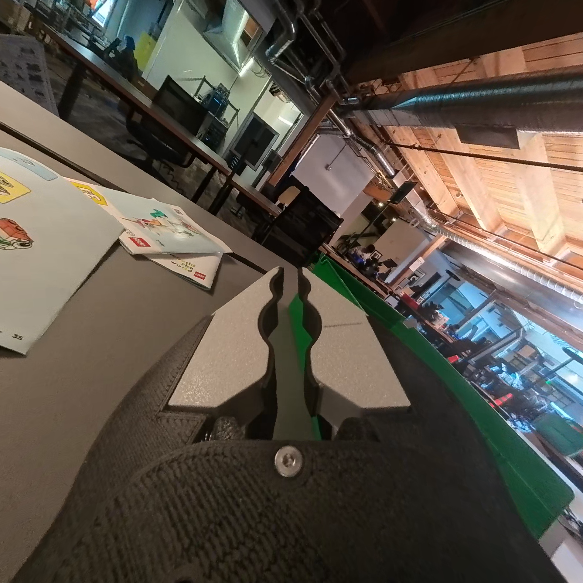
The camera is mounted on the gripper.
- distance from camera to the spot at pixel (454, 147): 4.15 meters.
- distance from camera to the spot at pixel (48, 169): 0.21 meters.
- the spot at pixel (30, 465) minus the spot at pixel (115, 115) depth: -3.89 meters.
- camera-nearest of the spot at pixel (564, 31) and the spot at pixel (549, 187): The spot at pixel (564, 31).
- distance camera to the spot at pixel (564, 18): 1.66 meters.
